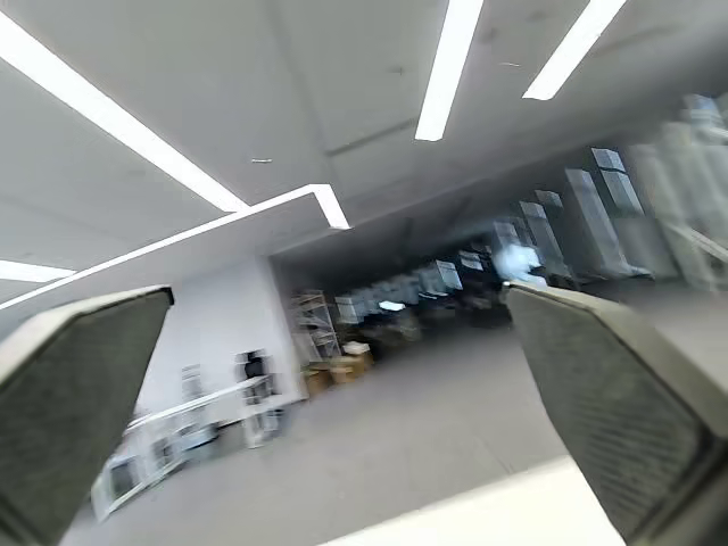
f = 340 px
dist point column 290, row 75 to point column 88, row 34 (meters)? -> 1.077 meters
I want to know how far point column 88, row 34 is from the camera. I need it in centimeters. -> 162.2 centimeters
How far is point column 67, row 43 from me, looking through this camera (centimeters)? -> 162.2 centimeters
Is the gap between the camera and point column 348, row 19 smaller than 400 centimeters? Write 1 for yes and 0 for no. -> 1
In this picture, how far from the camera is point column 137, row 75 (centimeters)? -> 191.1 centimeters
